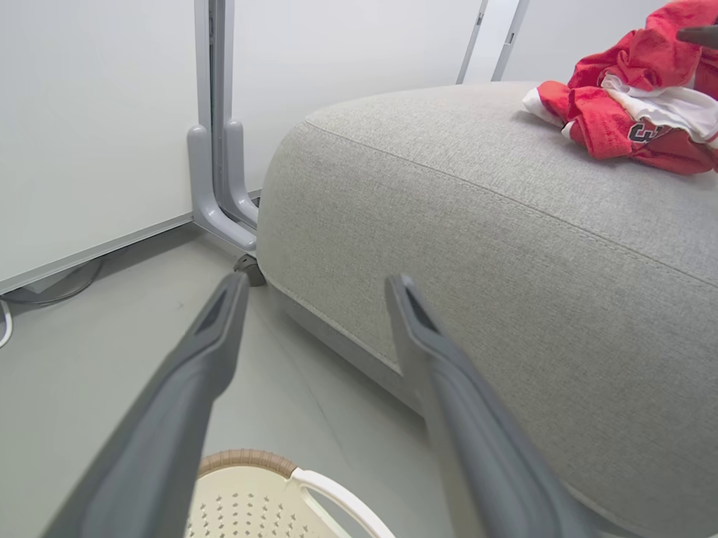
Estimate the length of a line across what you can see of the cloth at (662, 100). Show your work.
True size ≈ 14.6 cm
Edges: (622, 38), (707, 170)
Size in the image = √((707 - 622)² + (170 - 38)²) = 157 px
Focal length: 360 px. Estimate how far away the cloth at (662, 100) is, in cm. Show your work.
Depth = focal length · true size / size in the image = 360 · 14.6 / 157 = 33.5 cm
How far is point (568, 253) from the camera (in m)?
0.271
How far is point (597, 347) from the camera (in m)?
0.265
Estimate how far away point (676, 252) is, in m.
0.249
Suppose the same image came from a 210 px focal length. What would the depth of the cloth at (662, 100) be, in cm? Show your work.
Depth = focal length · true size / size in the image = 210 · 14.6 / 157 = 19.5 cm
